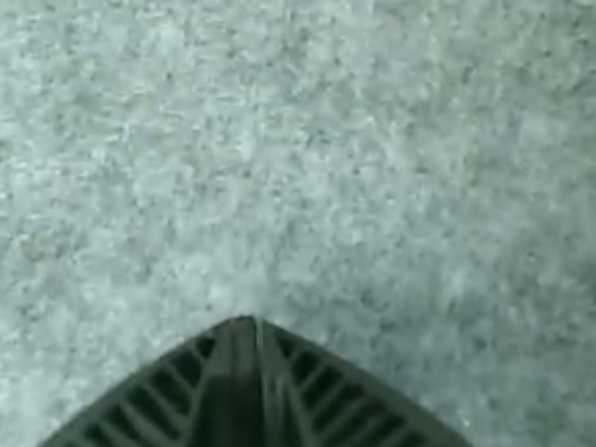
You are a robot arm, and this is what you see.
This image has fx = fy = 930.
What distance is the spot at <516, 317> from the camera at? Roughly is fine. 0.15m
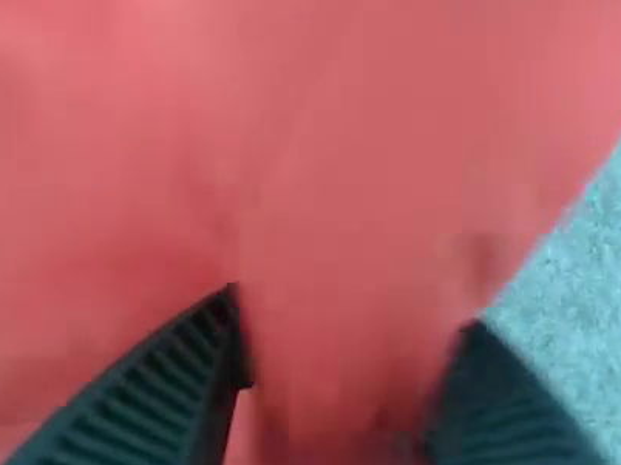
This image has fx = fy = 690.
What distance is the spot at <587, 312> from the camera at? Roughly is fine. 0.27m
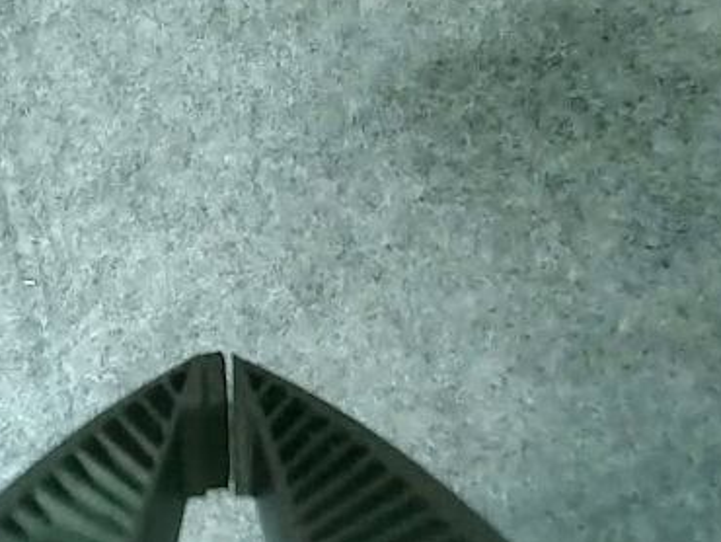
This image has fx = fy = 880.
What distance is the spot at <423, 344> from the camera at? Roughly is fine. 0.25m
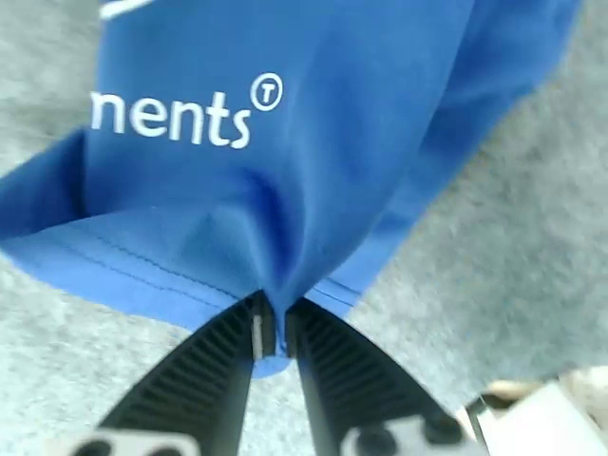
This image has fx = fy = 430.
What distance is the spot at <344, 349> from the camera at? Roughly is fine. 0.10m
